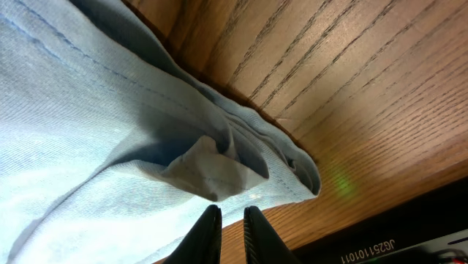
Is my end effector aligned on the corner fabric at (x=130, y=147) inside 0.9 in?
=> No.
